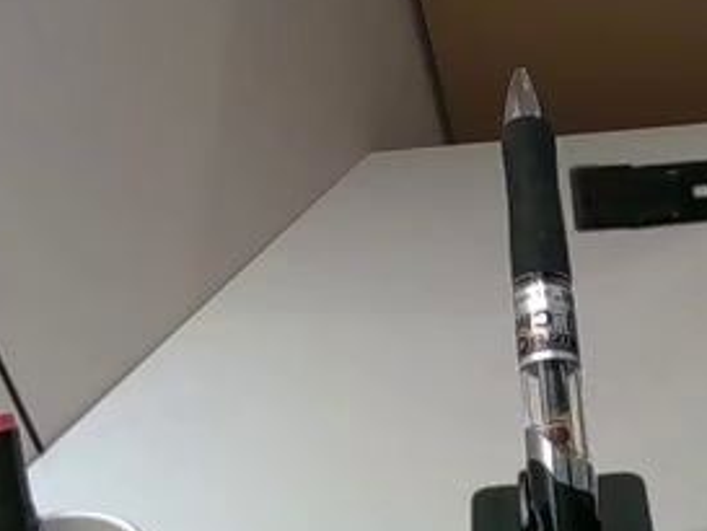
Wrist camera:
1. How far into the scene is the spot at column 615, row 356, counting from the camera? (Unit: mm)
About 513 mm from the camera.
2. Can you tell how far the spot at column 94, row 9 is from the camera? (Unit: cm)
About 61.6 cm.
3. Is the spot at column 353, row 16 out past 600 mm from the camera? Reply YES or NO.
YES
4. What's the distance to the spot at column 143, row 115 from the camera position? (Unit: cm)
Roughly 65.5 cm from the viewpoint.
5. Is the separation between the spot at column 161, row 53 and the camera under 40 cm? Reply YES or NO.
NO
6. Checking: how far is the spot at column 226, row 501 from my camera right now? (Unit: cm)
The camera is 50.0 cm from the spot at column 226, row 501.
